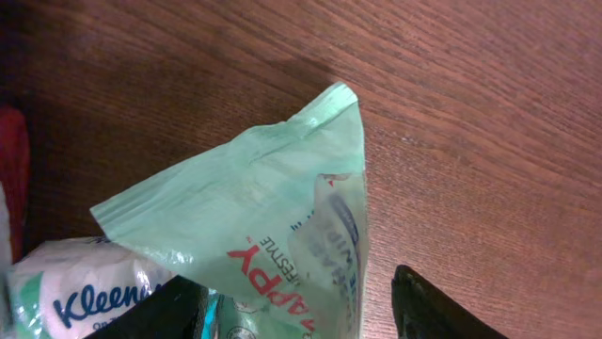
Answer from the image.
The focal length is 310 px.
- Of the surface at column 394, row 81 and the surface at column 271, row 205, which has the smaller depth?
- The surface at column 271, row 205, I think.
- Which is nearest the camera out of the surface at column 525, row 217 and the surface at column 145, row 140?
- Should be the surface at column 145, row 140.
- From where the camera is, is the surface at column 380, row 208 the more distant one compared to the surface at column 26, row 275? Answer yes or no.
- Yes
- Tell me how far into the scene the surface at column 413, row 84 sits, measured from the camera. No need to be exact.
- 13 cm from the camera.
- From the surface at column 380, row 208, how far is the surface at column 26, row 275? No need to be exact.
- Best guess: 12 cm.
